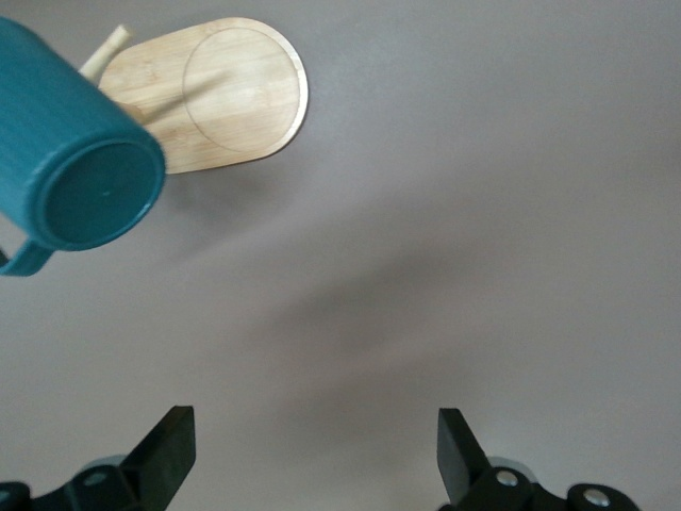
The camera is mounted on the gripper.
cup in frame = yes
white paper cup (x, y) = white paper cup not found
